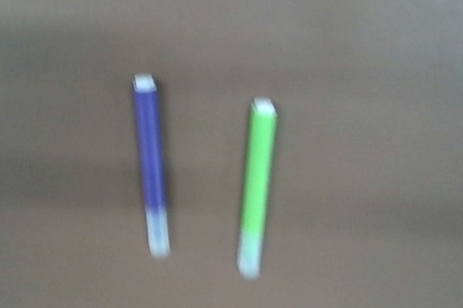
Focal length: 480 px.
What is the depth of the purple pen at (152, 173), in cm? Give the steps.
True size ~ 14.3 cm
Edge pixels: (144, 74), (160, 257)
Apparent size = sqrt((160 - 144)**2 + (257 - 74)**2) = 184 px
Distance = focal length * true size / apparent size = 480 * 14.3 / 184 = 37.3 cm
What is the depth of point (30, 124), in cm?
34.7
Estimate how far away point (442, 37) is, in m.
0.31
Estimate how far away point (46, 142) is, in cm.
35.2
